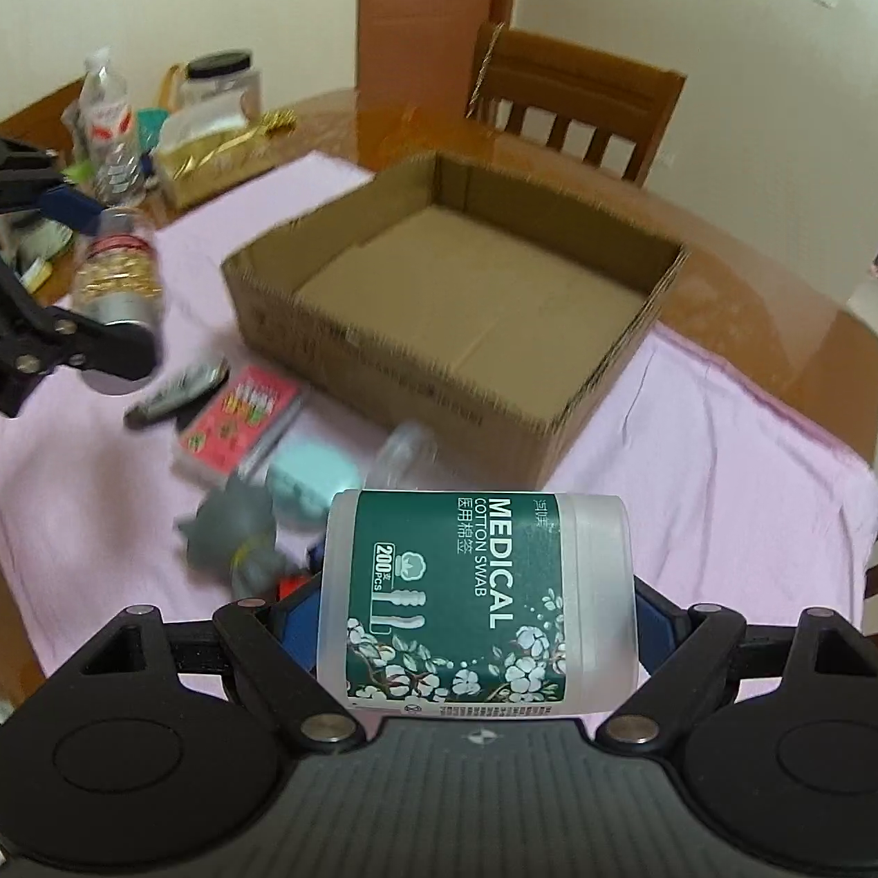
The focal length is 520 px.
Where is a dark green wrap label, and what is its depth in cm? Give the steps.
Location: (455, 579)
Edge pixels: (348, 602), (562, 604)
Apparent span = sqrt((562 - 348)^2 + (604 - 602)^2) = 214 px
Physical span ≈ 4.9 cm
Depth = focal length * physical span / apparent span = 520 * 4.9 / 214 = 11.9 cm
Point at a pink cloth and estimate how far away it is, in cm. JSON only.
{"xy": [754, 514], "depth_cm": 32.1}
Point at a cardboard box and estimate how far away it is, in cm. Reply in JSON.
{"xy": [473, 302], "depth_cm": 39.1}
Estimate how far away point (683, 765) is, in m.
0.048
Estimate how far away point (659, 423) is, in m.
0.358
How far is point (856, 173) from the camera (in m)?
1.297
